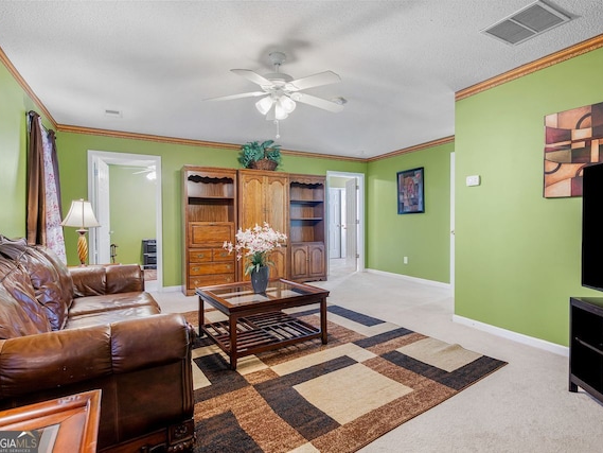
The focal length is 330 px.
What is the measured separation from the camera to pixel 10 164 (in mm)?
2855

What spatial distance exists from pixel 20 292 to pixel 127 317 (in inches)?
25.6

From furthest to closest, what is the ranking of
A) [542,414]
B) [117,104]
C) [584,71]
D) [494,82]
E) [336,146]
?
1. [336,146]
2. [117,104]
3. [494,82]
4. [584,71]
5. [542,414]

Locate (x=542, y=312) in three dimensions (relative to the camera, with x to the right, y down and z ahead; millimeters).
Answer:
(2057, 734, 2753)

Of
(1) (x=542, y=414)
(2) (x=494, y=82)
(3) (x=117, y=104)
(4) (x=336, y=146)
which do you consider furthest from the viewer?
(4) (x=336, y=146)

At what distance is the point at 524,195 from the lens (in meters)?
2.87

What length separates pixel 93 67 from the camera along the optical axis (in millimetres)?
2843

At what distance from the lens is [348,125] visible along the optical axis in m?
4.55

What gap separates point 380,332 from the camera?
322 centimetres

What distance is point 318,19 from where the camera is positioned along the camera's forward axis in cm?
214

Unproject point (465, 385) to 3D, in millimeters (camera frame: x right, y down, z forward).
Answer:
(1097, 1060, 2163)

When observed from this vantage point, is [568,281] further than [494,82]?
No

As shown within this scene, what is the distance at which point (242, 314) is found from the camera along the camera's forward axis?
8.39ft

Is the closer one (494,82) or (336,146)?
(494,82)

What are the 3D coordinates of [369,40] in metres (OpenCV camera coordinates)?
(0.50, -1.35, 2.39)

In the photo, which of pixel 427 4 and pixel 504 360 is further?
pixel 504 360

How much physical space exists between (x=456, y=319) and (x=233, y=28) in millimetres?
3395

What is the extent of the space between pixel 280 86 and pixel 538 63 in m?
2.18

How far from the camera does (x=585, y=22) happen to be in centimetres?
217

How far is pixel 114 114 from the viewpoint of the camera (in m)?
4.05

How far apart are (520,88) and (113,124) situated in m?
4.80

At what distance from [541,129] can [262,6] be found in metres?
2.46

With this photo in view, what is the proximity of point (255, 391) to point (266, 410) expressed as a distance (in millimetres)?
228
